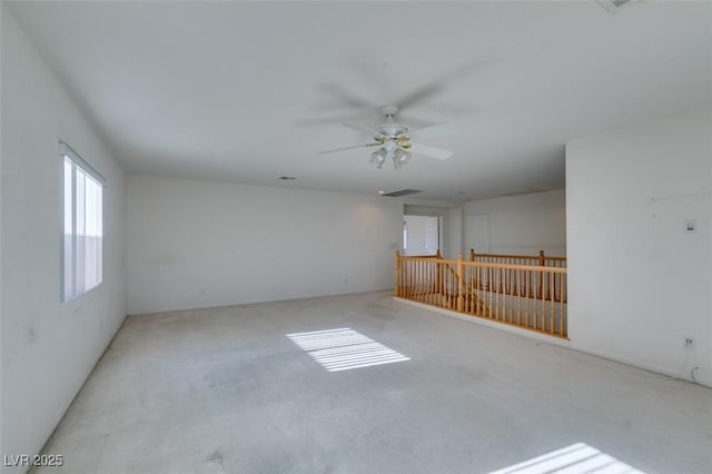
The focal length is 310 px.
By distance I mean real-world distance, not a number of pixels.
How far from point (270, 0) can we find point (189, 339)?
13.5 ft

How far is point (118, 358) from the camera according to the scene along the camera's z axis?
351 centimetres

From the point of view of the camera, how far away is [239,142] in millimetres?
3857

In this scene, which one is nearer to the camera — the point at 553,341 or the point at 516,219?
the point at 553,341

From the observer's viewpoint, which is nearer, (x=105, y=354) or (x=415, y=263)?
(x=105, y=354)

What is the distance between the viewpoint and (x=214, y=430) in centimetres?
217

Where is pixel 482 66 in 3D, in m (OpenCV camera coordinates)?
(0.87, -1.17, 2.15)

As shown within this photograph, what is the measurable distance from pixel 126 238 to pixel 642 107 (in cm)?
726

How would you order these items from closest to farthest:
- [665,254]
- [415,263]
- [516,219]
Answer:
[665,254]
[415,263]
[516,219]

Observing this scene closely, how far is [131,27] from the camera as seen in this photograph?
68.6 inches

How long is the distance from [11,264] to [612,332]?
16.7 ft

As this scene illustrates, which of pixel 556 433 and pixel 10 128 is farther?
pixel 556 433

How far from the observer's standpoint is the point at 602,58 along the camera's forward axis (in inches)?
81.2

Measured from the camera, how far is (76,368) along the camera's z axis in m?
2.67

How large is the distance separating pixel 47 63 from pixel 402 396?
3.54 metres

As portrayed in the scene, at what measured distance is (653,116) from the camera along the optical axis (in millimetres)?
3061

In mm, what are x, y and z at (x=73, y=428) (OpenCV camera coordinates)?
(-1964, 1336, 2178)

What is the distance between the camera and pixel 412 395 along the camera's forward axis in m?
2.63

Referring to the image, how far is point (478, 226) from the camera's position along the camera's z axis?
30.8 ft

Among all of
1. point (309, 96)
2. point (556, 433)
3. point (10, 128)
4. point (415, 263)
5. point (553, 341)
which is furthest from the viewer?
point (415, 263)

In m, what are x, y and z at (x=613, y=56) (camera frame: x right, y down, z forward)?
(1.68, -1.18, 2.04)

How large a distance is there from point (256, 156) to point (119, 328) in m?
3.31

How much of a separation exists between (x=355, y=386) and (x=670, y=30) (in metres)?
3.27
